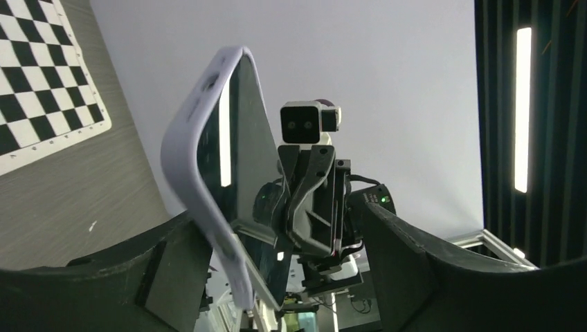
Measured sideways from the fingers, the position of the phone is 0.022 meters to the left.
